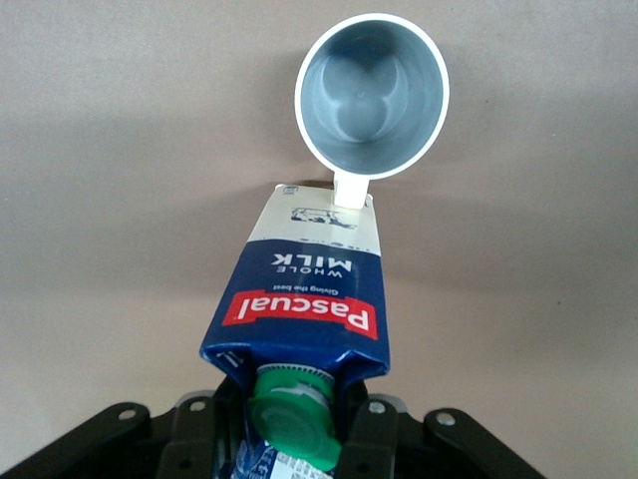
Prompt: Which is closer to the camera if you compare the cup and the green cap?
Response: The green cap.

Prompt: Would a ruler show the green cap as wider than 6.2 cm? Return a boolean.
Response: False

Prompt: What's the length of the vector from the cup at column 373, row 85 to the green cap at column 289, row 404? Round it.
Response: ~24 cm.

